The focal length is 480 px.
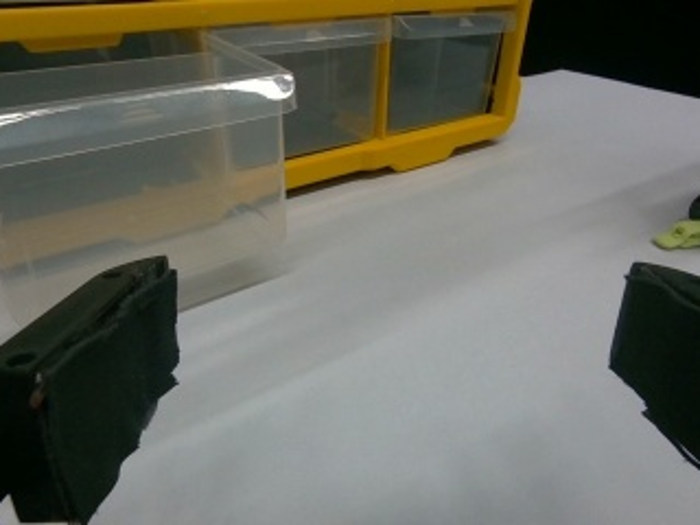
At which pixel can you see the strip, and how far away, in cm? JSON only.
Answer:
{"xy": [681, 232], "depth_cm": 27.3}

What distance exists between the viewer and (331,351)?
7.80 inches

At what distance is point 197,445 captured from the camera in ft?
0.523

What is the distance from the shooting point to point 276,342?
0.201m

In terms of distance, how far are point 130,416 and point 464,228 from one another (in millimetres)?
237

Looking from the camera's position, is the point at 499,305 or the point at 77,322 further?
the point at 499,305

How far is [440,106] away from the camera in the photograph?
0.366 meters

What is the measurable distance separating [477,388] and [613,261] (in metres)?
0.132

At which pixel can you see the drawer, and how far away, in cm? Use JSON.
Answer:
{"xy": [106, 165], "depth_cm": 16.3}

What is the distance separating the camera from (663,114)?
49.0cm

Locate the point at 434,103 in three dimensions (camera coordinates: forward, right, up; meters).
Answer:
(0.361, 0.064, 0.121)

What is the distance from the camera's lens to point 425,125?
14.35 inches

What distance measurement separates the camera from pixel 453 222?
292mm

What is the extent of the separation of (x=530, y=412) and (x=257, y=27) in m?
0.230

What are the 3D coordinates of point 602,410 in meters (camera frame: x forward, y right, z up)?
(0.175, 0.094, -0.055)

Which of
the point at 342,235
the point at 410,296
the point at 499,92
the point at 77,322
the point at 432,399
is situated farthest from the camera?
the point at 499,92

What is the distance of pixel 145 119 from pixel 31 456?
0.393 ft

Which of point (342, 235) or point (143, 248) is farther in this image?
point (342, 235)

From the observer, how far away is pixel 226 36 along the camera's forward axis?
9.69 inches
